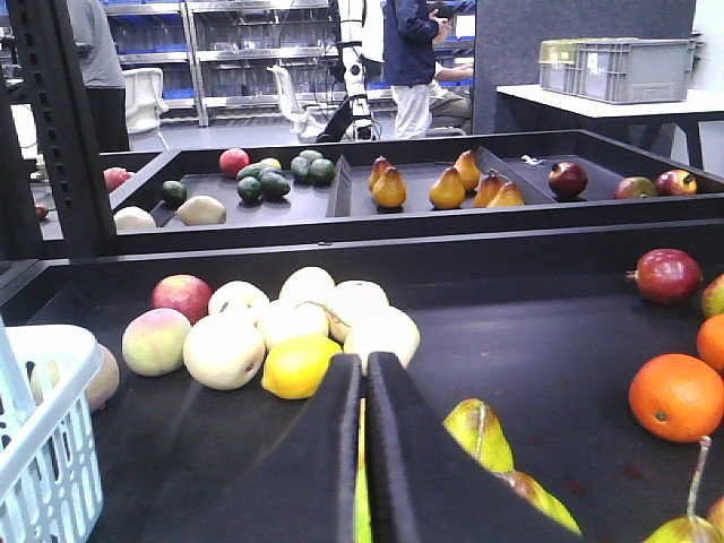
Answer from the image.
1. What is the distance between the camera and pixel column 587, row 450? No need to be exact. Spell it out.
Five hundred eleven millimetres
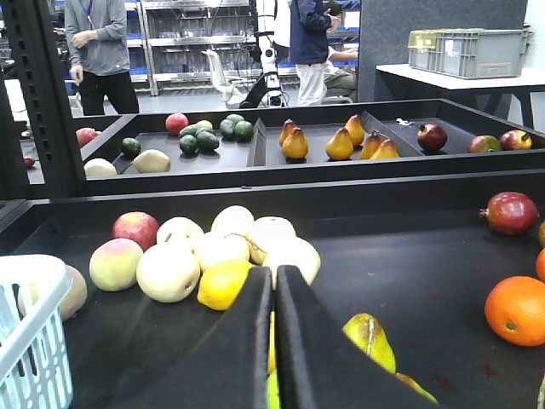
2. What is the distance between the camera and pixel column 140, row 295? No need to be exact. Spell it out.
Six hundred twenty-five millimetres
